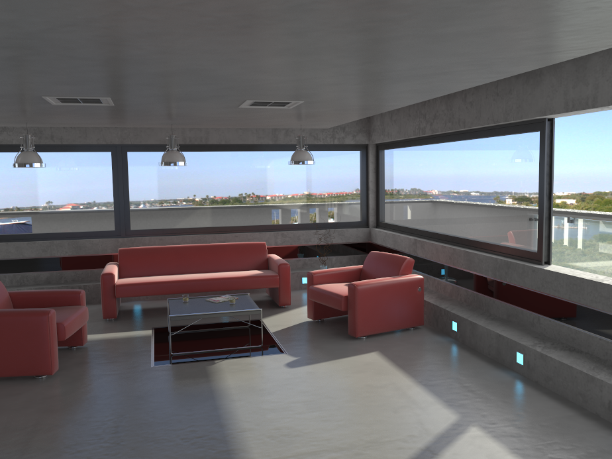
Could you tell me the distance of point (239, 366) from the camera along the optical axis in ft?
19.6

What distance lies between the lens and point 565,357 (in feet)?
16.8

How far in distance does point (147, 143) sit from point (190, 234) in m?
1.62

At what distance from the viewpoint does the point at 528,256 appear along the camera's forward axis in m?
6.24

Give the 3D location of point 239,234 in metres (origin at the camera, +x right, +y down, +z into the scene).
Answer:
(-1.12, 0.08, 9.92)

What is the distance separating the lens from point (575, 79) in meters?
5.26

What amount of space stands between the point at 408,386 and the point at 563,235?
508cm

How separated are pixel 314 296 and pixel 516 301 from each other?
2448 mm

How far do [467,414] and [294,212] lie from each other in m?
6.06

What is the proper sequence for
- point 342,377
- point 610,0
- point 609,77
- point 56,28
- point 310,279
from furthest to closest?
point 310,279, point 342,377, point 609,77, point 56,28, point 610,0

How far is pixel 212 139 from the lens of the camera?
381 inches

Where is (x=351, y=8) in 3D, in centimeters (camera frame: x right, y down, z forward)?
(20, -96, 256)

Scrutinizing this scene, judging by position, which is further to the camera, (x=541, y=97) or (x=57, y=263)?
(x=57, y=263)

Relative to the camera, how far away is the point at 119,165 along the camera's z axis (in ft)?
30.9

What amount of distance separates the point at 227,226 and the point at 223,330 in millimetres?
2907

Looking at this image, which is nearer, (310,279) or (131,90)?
(131,90)

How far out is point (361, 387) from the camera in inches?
210

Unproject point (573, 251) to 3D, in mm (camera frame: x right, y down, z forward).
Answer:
(4088, 334, 8923)

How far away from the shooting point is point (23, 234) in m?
9.18

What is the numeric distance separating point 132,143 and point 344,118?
3.72 meters

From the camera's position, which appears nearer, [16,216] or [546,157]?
[546,157]

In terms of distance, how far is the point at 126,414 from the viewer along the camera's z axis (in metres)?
4.81

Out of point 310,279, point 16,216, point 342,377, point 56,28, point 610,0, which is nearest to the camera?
point 610,0
